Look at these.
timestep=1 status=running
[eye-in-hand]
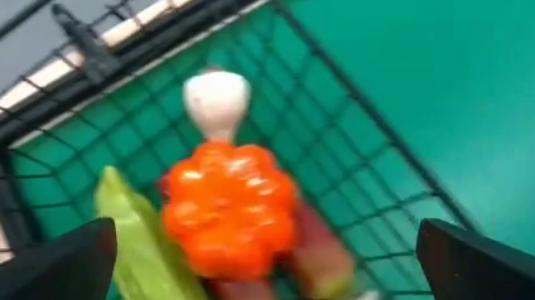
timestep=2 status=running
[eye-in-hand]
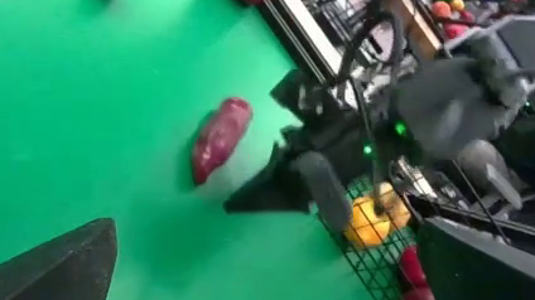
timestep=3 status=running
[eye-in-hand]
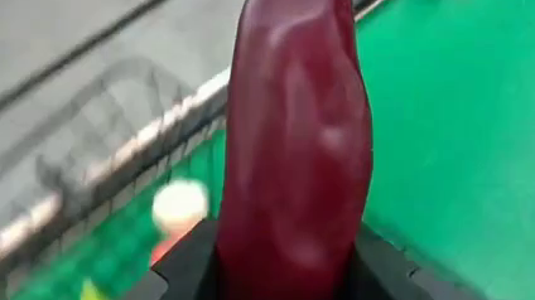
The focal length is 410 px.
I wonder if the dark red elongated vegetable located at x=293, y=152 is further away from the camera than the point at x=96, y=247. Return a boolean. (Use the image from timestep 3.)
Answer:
False
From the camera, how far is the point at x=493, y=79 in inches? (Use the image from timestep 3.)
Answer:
About 16.3 inches
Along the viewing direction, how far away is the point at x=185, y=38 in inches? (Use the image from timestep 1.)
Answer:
About 13.2 inches
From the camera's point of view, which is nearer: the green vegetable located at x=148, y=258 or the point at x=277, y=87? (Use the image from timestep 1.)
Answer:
The green vegetable located at x=148, y=258
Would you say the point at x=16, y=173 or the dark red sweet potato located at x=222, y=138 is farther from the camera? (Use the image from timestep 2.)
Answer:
The dark red sweet potato located at x=222, y=138
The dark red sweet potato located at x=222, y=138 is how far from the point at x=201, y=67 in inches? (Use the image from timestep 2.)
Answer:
About 4.9 inches
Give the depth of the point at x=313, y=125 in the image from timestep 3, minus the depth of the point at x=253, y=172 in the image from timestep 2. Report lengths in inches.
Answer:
-16.0 inches
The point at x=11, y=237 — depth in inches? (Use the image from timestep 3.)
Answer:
About 13.7 inches
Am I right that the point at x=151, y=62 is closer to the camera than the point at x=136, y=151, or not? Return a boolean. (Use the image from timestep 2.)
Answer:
False
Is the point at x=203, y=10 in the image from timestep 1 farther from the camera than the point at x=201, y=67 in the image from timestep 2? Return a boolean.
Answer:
False
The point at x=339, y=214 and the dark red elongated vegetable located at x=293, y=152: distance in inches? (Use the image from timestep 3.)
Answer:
About 0.6 inches
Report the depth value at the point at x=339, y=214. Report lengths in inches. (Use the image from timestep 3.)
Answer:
About 3.3 inches
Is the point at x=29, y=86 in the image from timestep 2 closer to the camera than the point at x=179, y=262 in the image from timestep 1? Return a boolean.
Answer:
False
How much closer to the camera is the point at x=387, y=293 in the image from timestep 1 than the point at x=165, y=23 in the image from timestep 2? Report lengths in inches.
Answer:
8.2 inches
